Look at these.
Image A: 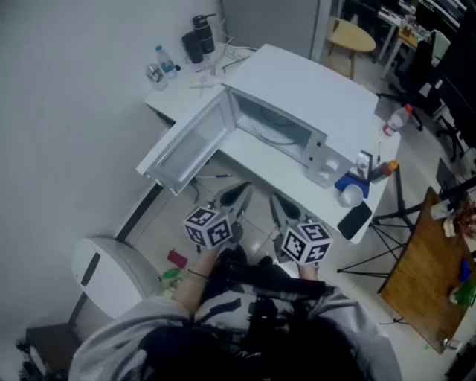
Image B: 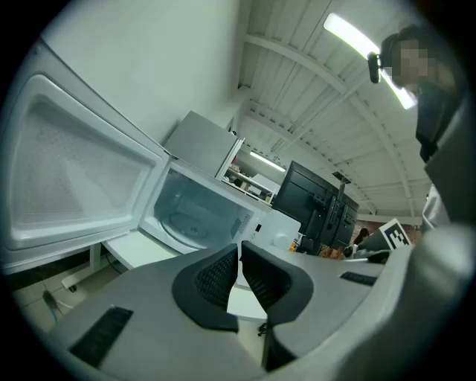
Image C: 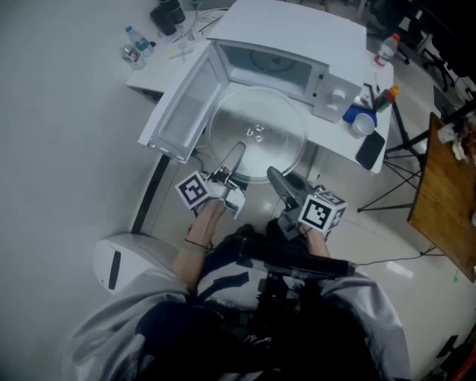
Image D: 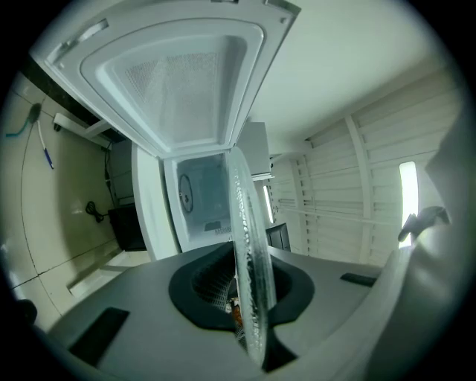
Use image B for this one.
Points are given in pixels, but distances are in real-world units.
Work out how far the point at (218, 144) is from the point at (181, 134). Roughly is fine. 32 cm.
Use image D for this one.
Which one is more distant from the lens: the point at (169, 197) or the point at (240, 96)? The point at (169, 197).
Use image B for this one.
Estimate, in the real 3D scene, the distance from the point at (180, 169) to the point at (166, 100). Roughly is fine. 74 cm.
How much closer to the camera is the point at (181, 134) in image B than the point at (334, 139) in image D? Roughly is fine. 63 cm.
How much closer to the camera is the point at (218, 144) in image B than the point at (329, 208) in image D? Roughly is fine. 90 cm.
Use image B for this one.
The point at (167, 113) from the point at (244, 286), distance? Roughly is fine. 112 cm.
